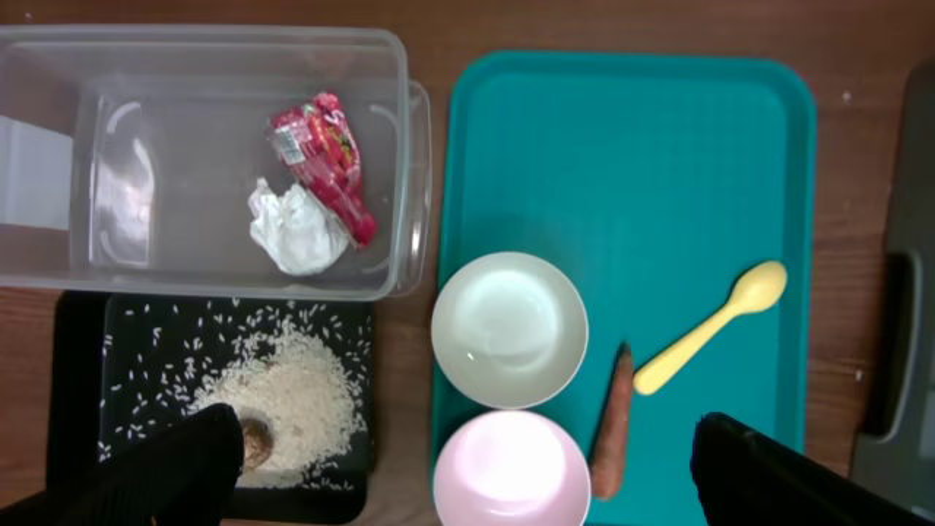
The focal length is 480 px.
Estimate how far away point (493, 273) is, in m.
0.395
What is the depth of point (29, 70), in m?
0.368
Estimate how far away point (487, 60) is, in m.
0.409
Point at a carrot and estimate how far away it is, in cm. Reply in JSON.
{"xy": [608, 458], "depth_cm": 38.3}
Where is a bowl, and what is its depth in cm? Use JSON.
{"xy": [507, 316], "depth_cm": 40.9}
